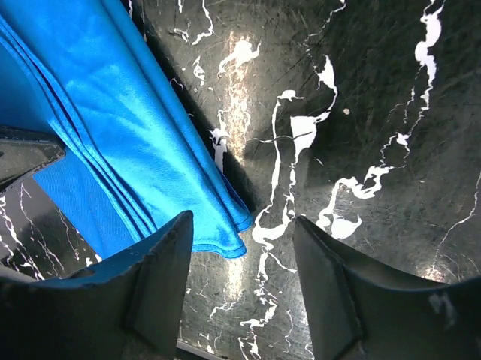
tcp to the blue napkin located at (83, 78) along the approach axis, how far 7.8 cm
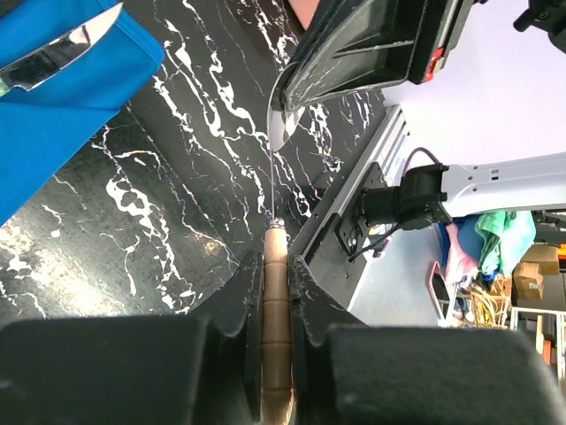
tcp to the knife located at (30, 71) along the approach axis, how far 14.4 cm
